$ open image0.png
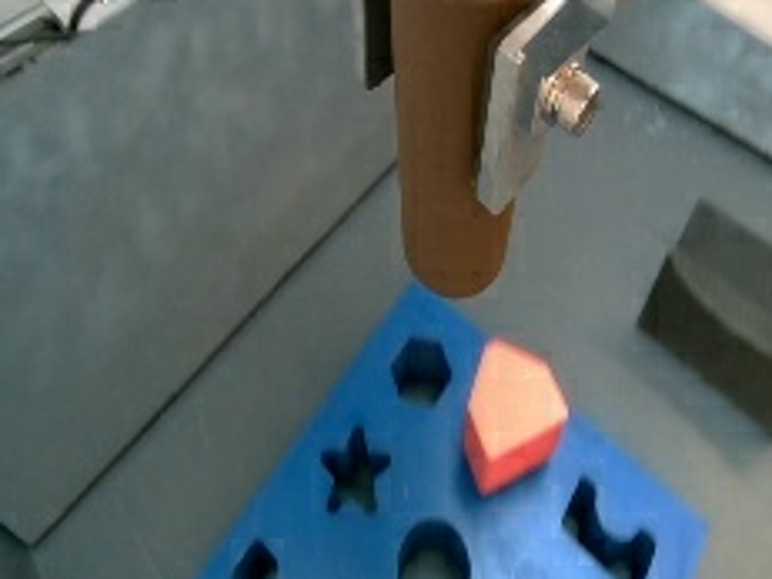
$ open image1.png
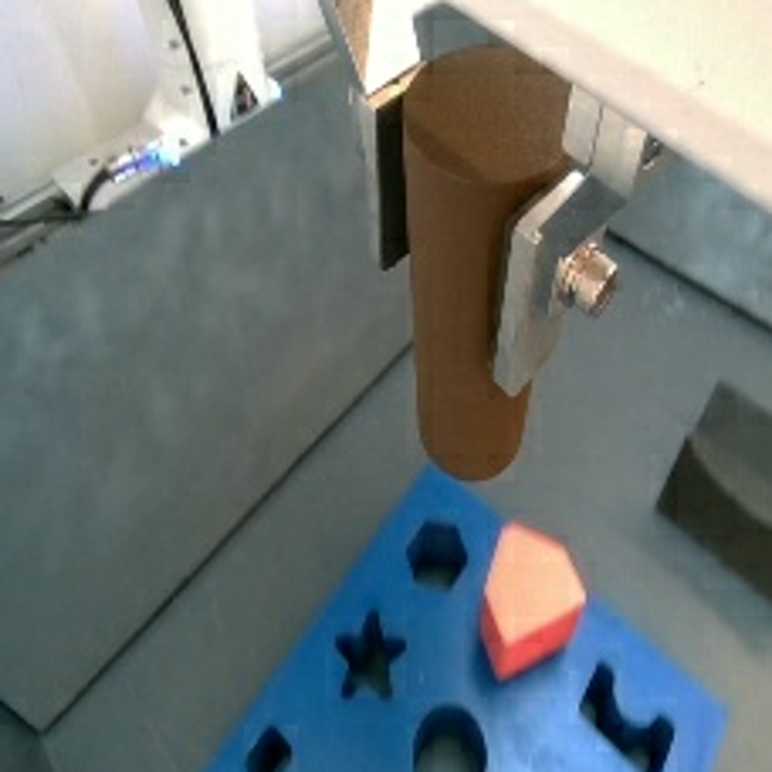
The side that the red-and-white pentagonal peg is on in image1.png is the right.
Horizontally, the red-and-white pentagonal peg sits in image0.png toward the right.
